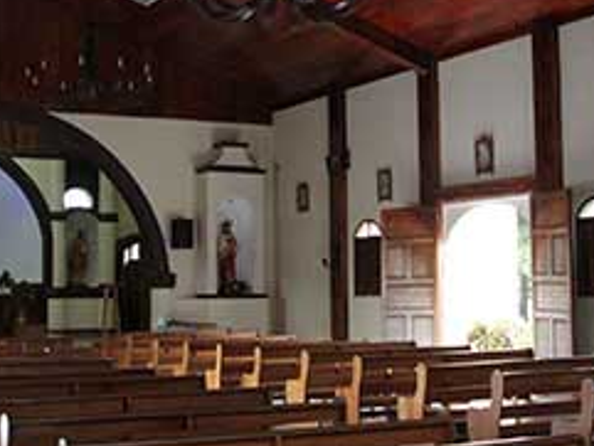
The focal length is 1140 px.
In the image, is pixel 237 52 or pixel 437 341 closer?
pixel 437 341

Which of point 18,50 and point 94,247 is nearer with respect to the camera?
point 18,50

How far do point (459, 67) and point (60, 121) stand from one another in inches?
214

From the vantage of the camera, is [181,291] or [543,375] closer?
[543,375]

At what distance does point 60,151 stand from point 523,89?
954cm

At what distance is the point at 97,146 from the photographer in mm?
15000

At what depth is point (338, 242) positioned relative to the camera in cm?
1438

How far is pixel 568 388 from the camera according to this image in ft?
20.7

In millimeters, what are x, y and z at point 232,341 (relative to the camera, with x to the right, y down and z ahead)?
(-523, 959, 9329)

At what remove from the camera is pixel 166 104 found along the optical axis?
1545 centimetres

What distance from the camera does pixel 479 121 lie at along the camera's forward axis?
12064 mm

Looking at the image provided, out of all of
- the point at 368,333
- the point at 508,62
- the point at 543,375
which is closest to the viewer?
the point at 543,375

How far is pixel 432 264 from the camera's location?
484 inches

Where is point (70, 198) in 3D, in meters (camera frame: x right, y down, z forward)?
(-3.77, -0.41, 18.92)

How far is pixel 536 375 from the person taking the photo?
19.7 ft

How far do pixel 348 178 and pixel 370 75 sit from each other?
4.49ft

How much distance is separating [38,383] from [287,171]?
1008 cm

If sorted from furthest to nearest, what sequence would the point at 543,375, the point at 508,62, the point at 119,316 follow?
the point at 119,316, the point at 508,62, the point at 543,375

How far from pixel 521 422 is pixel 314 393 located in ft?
7.15

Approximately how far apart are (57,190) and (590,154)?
10.6 m

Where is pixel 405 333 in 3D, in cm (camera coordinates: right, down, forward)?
(120, 122, 1274)

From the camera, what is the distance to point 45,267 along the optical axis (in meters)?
18.3

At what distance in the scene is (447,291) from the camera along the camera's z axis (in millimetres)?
12571
